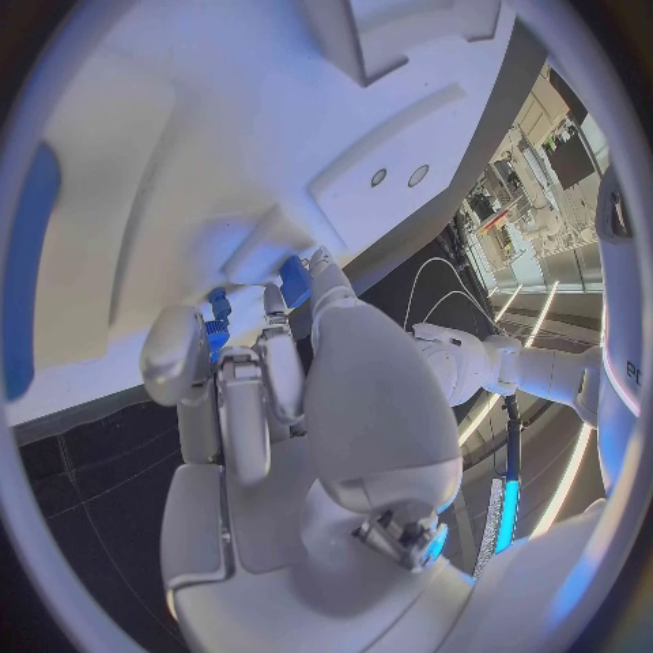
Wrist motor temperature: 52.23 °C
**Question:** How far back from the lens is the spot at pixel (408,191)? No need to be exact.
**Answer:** 14 cm, roughly.

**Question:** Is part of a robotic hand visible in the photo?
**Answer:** Yes, it is.

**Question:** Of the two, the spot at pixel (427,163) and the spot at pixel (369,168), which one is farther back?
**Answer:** The spot at pixel (427,163) is further away.

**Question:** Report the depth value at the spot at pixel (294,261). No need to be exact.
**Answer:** The spot at pixel (294,261) sits about 13 cm away.

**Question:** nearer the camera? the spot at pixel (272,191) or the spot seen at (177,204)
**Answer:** The spot seen at (177,204) is nearer the lens.

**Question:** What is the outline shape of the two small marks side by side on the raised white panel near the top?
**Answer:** They look like small ovals.

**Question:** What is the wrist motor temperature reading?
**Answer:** 52.23 °C

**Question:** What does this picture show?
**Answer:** A wide-angle view shows a white robotic hand with its fingers near small blue objects on a pale molded surface, with glowing light strips and a cluttered room in the background.

